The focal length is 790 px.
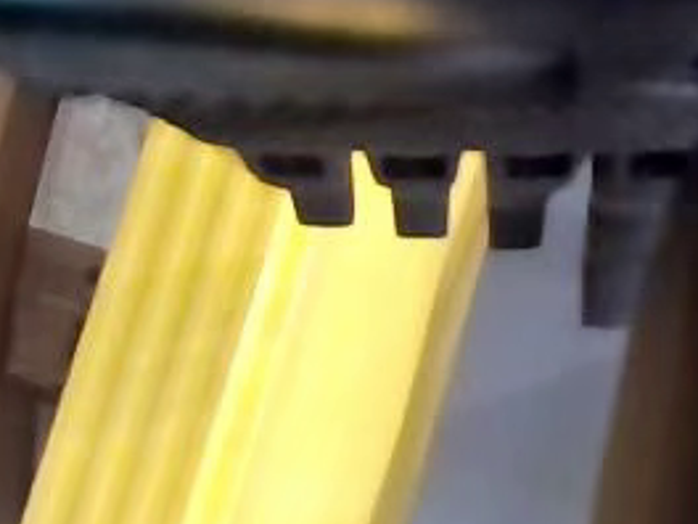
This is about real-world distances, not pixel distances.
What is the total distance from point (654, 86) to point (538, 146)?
16 mm

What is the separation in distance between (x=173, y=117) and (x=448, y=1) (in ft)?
0.097

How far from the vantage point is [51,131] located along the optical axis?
0.446m

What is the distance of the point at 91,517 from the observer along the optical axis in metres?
0.206

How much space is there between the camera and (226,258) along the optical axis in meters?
0.192

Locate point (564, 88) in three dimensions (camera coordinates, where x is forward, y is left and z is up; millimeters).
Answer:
(56, -16, 12)

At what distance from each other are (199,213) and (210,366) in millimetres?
37

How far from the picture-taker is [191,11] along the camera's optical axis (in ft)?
0.181

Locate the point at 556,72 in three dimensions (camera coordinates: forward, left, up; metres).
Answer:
(0.054, -0.015, 0.013)

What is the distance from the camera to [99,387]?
203 millimetres

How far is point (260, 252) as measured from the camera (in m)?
0.191

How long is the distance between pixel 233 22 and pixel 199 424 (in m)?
0.155

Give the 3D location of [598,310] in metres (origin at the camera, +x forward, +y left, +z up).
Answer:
(0.106, -0.035, -0.007)

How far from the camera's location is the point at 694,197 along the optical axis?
63mm

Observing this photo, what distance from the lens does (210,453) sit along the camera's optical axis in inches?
7.88

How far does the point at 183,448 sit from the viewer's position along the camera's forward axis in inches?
7.82

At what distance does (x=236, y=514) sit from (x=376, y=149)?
165 millimetres
